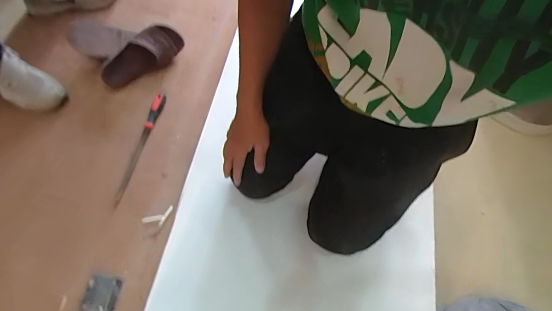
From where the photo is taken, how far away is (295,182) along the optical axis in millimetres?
674

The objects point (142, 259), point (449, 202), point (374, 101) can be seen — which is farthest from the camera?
point (449, 202)

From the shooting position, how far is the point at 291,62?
581mm

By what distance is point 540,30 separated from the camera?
0.691 feet

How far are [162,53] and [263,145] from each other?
45.4cm

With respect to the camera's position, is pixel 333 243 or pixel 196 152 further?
pixel 196 152

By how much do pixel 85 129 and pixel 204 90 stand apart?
1.077 ft

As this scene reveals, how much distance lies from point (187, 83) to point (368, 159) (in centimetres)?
53.1

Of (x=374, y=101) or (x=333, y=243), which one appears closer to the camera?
(x=374, y=101)

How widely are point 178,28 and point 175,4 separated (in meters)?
0.12

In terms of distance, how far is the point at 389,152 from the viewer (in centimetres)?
54.0

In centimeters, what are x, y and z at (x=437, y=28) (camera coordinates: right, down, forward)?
(14.4, -11.3, 28.0)

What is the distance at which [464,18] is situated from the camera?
0.785 ft

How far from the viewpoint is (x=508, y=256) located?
82.8 cm

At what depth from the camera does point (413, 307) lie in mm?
653

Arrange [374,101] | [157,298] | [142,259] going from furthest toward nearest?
1. [142,259]
2. [157,298]
3. [374,101]

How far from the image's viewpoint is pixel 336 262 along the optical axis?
660 mm

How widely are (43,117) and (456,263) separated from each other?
110.7 cm

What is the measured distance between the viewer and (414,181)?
0.53 metres

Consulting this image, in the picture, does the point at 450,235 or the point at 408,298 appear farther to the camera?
the point at 450,235

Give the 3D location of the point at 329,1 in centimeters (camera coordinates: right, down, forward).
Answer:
(6.0, -17.3, 34.6)

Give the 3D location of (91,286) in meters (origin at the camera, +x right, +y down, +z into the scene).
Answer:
(-0.378, 0.267, 0.619)

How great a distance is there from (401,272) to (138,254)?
1.861 ft
